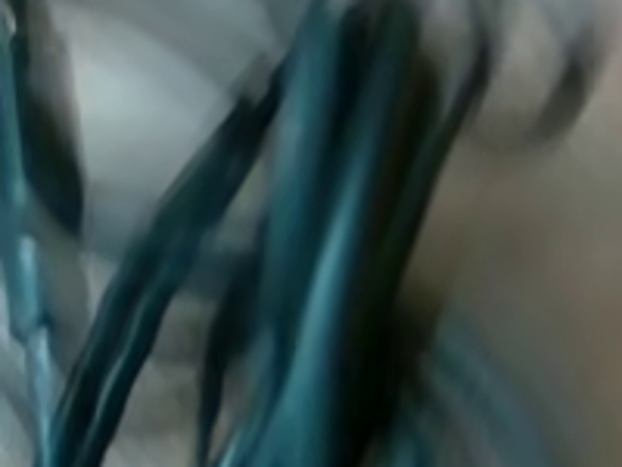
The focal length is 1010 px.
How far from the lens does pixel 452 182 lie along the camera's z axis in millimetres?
302

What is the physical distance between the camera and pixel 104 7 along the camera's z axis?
1.165 feet

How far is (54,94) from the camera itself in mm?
357

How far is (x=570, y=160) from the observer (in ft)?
0.96

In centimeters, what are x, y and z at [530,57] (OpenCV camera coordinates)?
(5.8, -4.7, 30.1)

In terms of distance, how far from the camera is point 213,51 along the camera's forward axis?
0.33m

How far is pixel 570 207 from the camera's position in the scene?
29.0 cm

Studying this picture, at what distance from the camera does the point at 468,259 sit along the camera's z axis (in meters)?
0.30

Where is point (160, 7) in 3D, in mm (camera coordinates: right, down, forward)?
(-52, -76, 346)

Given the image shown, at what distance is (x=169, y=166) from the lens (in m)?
0.34

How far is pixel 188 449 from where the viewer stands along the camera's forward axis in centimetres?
31.5

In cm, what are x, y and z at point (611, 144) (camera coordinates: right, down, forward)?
(7.6, -2.2, 28.9)
